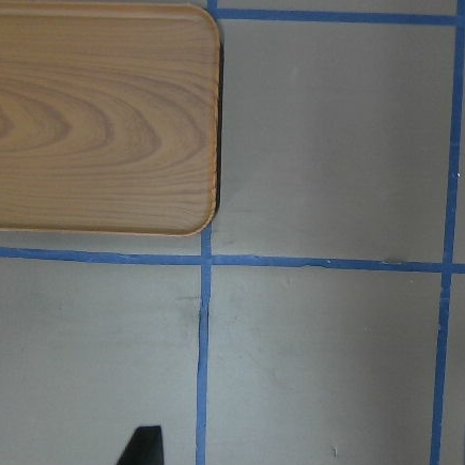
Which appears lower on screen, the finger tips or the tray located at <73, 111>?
the finger tips
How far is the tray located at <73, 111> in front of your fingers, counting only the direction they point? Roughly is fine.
35cm
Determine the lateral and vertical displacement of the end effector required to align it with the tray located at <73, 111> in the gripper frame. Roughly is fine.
21cm to the left, then 17cm up
